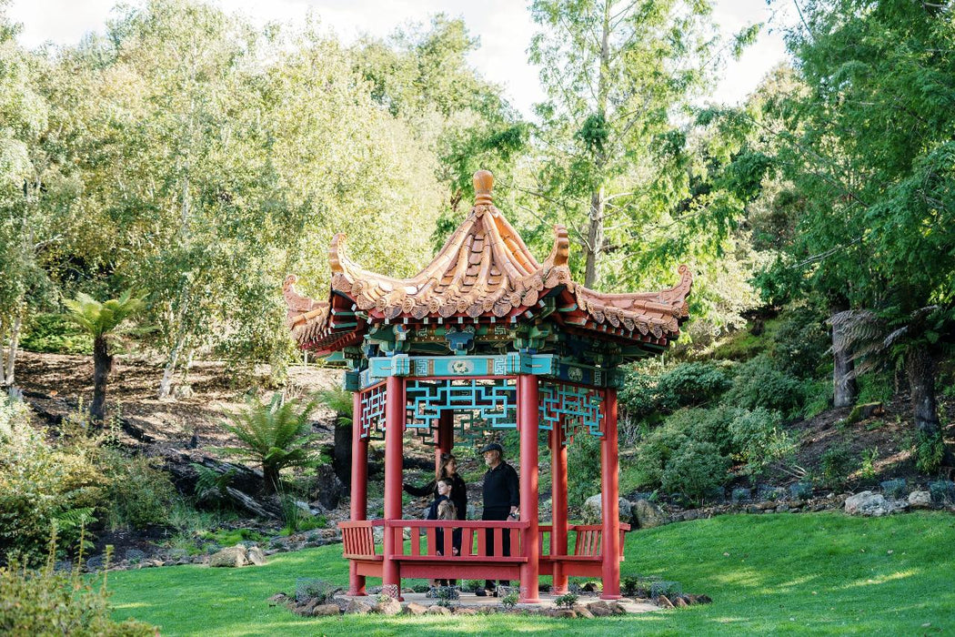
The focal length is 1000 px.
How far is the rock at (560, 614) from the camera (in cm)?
995.7
